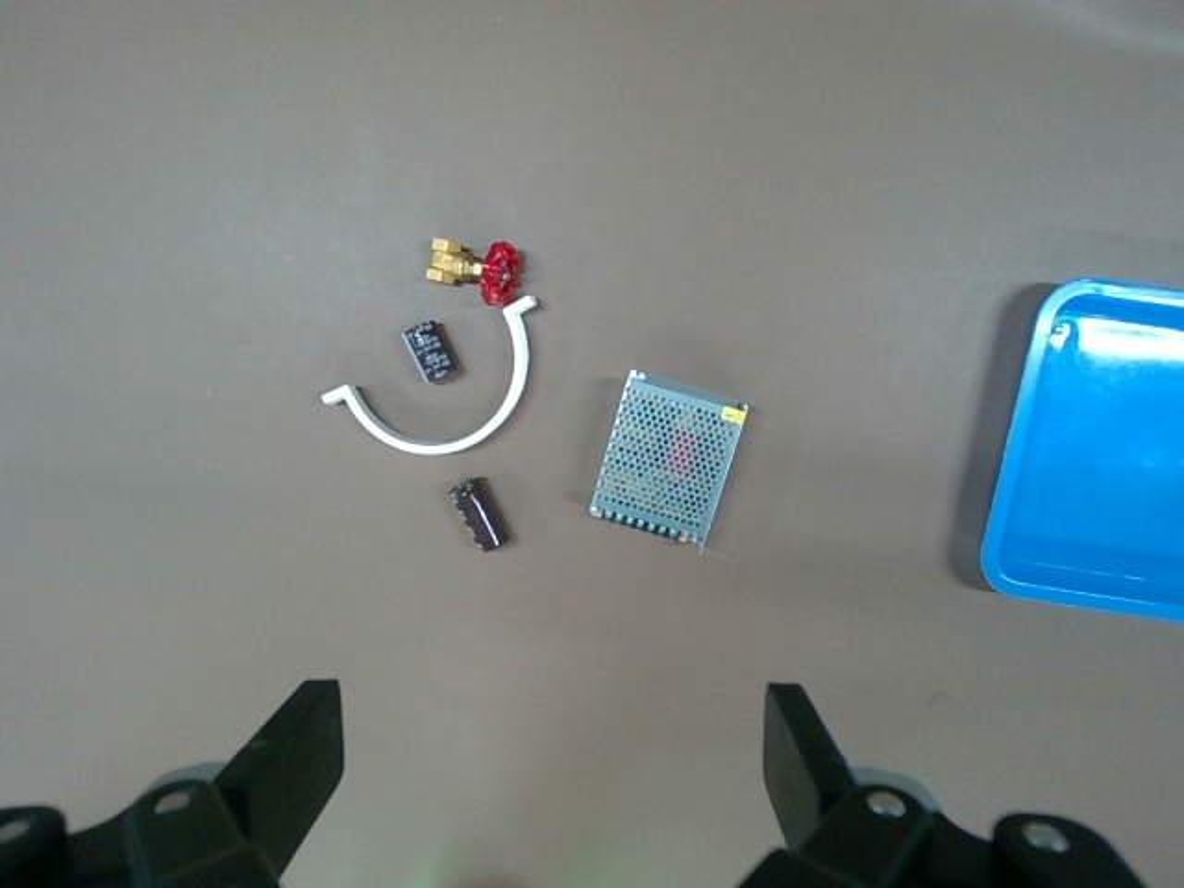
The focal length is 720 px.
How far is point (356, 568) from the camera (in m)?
0.65
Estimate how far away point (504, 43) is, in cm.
57.7
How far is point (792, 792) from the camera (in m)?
0.13
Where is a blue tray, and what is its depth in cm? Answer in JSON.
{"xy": [1086, 509], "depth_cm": 61.2}
